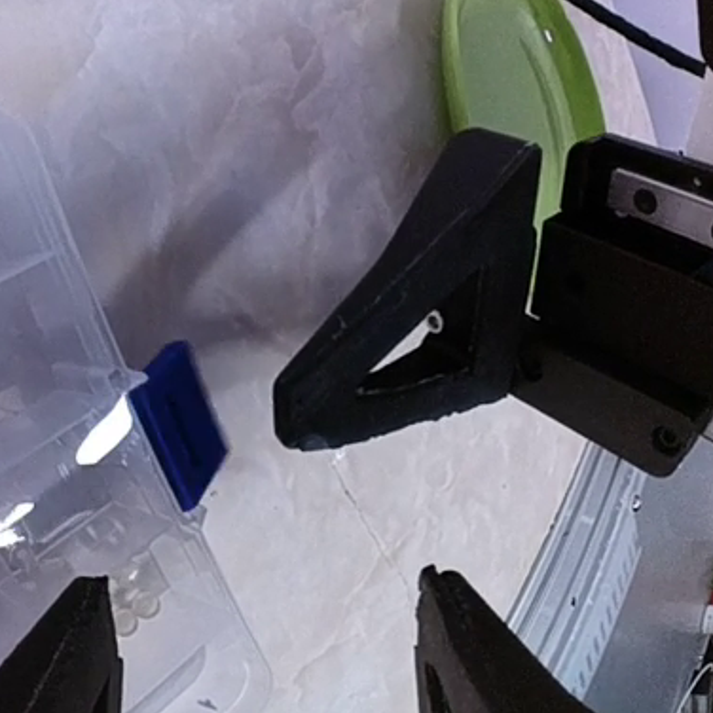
**Question:** How far past the fingertips, in the pointing direction, is the small blue latch near x=173, y=410? Reply in plain English.
**Answer:** The small blue latch near x=173, y=410: 0.028 m.

**Question:** Should the hand be moved left or right to match up with the small blue latch near x=173, y=410? Reply in plain English.
**Answer:** Left for the small blue latch near x=173, y=410.

